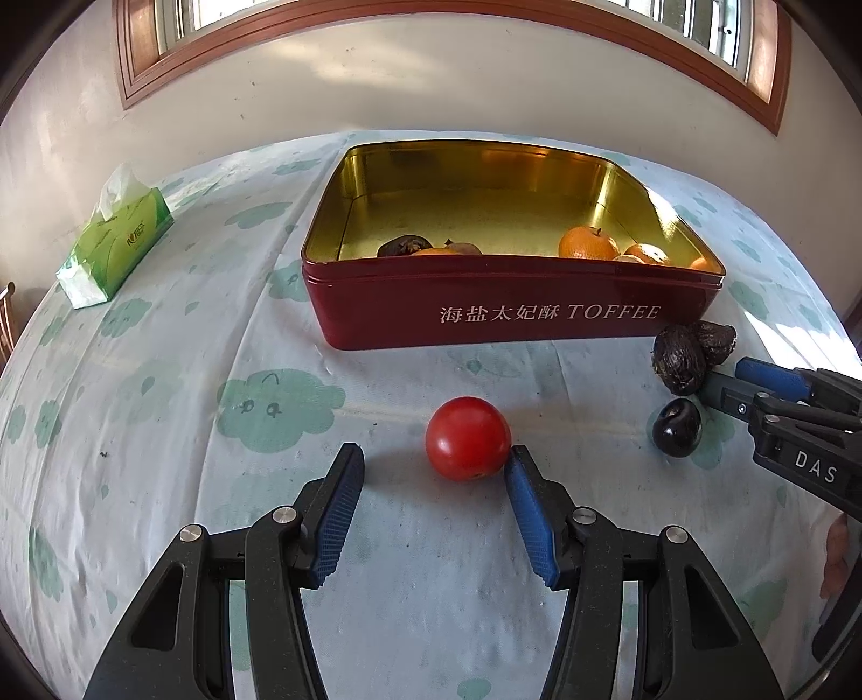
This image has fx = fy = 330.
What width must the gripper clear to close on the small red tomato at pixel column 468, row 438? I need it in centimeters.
2.9 cm
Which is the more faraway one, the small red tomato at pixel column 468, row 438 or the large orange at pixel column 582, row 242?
the large orange
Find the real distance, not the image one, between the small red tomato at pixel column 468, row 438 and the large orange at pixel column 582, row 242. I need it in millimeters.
139 mm
